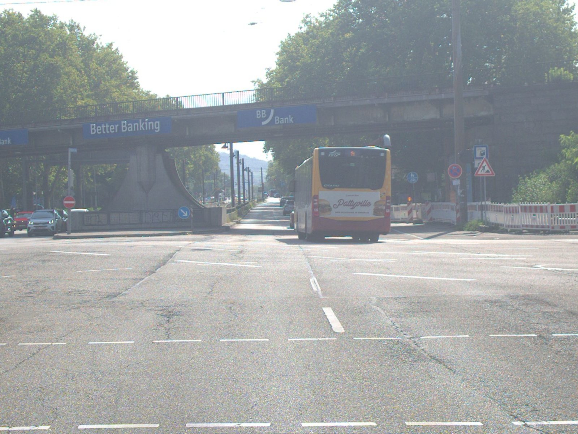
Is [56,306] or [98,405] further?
[56,306]

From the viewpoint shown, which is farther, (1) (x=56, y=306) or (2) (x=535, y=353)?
(1) (x=56, y=306)

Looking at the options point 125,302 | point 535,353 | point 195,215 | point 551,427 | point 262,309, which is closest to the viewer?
point 551,427

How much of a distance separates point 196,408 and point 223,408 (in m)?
0.22

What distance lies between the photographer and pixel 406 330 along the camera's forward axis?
14.3 meters

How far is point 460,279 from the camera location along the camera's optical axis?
2227 cm

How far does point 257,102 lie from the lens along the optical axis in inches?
2620

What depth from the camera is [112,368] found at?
442 inches

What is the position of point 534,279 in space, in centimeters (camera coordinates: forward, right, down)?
(2174, 431, 109)

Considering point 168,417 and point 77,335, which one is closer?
point 168,417

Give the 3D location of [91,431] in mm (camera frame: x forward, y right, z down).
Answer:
(8028, -1281, 1379)

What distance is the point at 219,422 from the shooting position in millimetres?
8254

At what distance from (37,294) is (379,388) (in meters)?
11.2

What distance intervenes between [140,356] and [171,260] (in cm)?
1625

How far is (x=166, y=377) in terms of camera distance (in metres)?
10.5

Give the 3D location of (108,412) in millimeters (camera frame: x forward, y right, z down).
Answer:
(8753, -1278, 1374)

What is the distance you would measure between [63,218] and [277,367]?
2329 inches

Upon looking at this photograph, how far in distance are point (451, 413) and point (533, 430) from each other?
2.60ft

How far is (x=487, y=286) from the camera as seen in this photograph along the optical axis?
20.2 meters

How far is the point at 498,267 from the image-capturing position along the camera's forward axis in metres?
25.1

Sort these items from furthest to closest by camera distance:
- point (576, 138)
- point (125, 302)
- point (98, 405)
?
point (576, 138) → point (125, 302) → point (98, 405)

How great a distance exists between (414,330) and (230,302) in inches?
176

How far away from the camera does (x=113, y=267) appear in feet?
85.8
